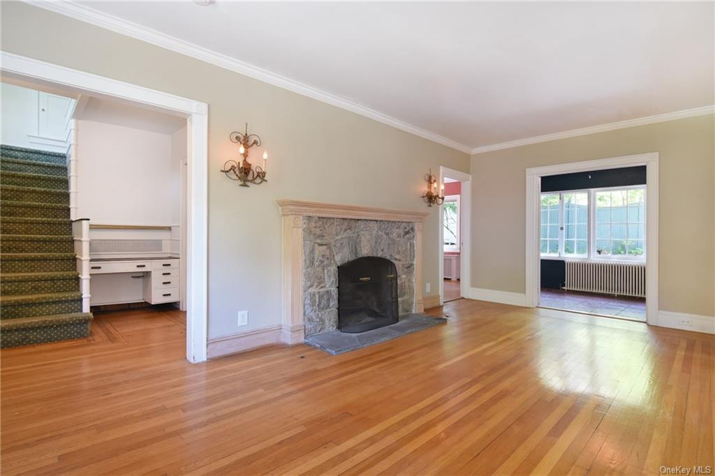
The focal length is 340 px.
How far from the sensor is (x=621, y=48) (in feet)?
8.91

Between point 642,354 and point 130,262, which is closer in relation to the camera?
point 642,354

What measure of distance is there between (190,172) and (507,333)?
141 inches

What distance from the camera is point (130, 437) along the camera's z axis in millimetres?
1774

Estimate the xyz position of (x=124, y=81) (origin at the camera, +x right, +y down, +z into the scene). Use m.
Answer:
(-1.71, -1.15, 2.51)

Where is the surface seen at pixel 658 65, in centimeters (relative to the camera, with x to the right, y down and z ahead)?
(263, -150, 299)

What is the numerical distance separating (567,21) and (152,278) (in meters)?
5.36

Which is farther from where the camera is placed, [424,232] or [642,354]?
[424,232]

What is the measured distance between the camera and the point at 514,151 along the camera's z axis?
548 centimetres

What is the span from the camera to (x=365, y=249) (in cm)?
399

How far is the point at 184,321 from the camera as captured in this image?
4.32 meters

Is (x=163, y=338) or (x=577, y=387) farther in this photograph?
(x=163, y=338)

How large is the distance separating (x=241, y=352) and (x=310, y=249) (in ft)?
3.72

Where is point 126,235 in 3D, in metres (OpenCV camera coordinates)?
(-3.36, -0.04, 4.96)

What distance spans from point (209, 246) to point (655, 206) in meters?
5.17

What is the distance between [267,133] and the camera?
129 inches

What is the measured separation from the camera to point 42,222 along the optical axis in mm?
4070

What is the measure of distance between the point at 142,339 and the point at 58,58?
8.42ft

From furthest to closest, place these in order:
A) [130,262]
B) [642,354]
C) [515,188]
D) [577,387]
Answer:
[515,188]
[130,262]
[642,354]
[577,387]

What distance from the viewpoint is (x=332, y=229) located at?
3.65 metres

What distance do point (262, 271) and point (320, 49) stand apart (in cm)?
200

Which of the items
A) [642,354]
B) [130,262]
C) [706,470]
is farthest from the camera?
[130,262]

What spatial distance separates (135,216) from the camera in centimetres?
510
